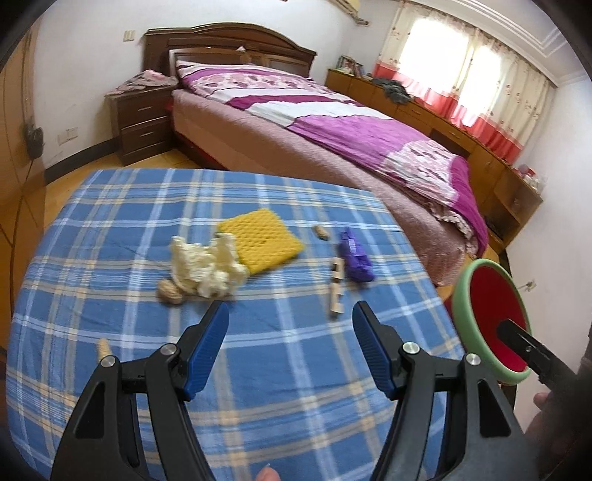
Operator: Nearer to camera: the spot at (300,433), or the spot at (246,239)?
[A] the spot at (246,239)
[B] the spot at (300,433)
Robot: [B] the spot at (300,433)
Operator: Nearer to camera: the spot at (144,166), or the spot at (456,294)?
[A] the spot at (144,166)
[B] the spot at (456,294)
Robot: [B] the spot at (456,294)
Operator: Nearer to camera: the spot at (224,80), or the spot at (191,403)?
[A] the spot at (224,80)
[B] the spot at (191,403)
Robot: [B] the spot at (191,403)
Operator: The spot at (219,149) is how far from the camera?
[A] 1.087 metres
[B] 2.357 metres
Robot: [A] 1.087 metres
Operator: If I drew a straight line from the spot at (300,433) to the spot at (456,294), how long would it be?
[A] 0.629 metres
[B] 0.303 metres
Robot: [B] 0.303 metres
